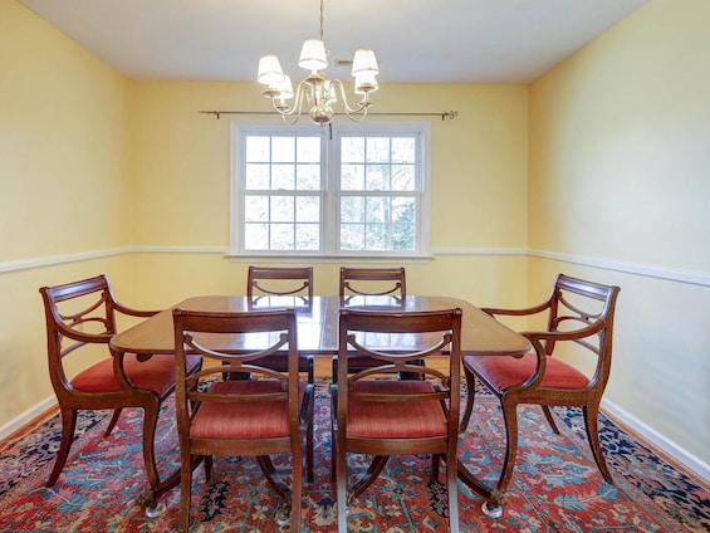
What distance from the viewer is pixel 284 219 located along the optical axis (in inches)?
141

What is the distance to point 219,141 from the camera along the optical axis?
344 centimetres

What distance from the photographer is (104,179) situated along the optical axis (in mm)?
3077

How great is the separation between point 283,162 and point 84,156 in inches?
61.2

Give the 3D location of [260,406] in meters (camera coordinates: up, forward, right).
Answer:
(-0.56, 1.54, -0.38)

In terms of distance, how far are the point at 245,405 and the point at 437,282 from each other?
2.44 metres

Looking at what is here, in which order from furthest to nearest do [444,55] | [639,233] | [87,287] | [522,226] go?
1. [522,226]
2. [444,55]
3. [639,233]
4. [87,287]

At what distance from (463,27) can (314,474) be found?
2790 millimetres

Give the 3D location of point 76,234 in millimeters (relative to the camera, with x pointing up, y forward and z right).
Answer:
(233, 2736, -2031)

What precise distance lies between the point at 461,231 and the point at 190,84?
2.79m

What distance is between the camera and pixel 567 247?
3.09 metres

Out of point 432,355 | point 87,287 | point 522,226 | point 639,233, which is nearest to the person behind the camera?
point 432,355

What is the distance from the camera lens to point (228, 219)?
348 centimetres

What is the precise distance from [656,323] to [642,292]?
0.20m

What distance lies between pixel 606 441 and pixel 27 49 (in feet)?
13.4

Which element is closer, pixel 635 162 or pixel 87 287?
pixel 87 287

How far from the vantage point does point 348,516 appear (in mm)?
1596

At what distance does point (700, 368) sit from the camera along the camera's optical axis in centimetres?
199

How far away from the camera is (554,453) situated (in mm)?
2073

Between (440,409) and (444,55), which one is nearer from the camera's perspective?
(440,409)

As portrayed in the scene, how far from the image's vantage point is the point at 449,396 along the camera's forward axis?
1.41 meters

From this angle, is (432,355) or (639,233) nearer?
(432,355)

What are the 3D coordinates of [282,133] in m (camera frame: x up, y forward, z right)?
(1.22, 3.53, -0.67)
